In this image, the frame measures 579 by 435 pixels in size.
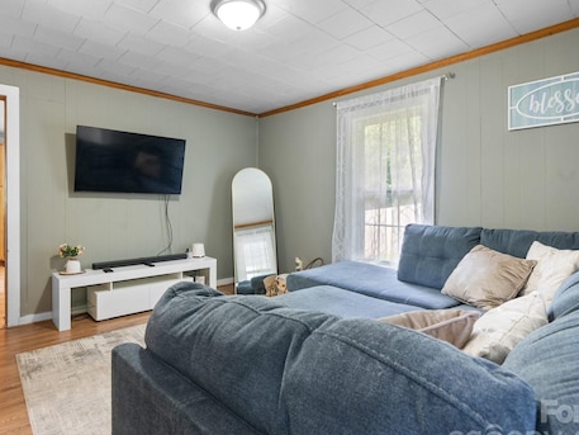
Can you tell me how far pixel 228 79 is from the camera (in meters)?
3.69

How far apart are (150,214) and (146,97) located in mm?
1397

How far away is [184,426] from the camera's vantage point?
0.76 metres

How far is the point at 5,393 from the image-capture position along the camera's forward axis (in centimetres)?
213

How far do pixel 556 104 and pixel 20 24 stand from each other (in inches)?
159

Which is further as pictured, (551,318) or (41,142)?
(41,142)

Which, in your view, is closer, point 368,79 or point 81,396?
point 81,396

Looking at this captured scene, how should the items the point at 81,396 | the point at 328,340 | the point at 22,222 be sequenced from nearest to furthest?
the point at 328,340
the point at 81,396
the point at 22,222

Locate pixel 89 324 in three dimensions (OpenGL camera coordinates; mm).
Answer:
(-1946, -1026, -3359)

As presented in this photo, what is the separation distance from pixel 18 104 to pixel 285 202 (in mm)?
3165

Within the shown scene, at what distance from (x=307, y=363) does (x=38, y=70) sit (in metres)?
3.99

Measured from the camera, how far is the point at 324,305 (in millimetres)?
2336

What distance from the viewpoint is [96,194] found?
373 cm

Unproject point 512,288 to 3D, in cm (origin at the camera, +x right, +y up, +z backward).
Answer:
(138, -44, -234)

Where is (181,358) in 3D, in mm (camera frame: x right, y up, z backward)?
(-273, -351, -889)

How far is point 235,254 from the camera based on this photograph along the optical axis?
15.5 ft

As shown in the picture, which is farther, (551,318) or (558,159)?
(558,159)

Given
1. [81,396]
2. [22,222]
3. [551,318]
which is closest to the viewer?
[551,318]

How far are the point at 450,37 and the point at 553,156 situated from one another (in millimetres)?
1214

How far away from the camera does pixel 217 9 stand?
2.27m

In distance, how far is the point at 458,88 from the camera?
3291 millimetres

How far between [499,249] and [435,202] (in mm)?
834

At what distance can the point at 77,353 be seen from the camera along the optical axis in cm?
270
